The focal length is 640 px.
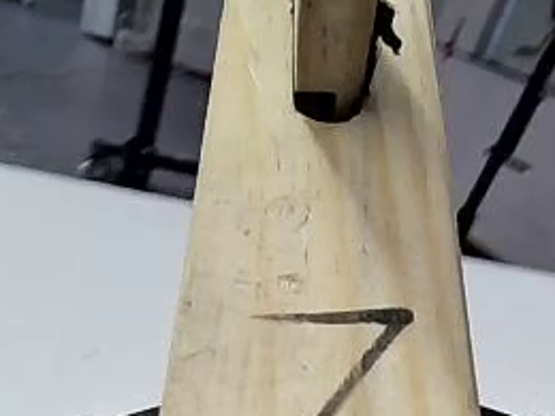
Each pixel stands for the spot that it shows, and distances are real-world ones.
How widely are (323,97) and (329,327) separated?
0.04m

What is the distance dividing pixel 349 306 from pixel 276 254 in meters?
0.01

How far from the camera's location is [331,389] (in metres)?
0.08

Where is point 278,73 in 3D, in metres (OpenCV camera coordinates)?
(0.000, -0.022, 0.118)

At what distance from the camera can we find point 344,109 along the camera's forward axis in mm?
110

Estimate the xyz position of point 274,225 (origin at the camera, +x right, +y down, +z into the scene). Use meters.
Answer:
(0.000, 0.003, 0.097)

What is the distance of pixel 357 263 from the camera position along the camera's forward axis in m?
0.09

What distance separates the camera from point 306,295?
8.8 centimetres

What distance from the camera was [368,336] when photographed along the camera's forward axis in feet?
0.28

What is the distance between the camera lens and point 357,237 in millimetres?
95

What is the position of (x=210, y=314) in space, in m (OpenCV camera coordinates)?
(-0.009, 0.014, 0.087)

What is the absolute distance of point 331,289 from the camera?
8.9 cm

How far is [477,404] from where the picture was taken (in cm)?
7.8

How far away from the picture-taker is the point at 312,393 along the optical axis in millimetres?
78
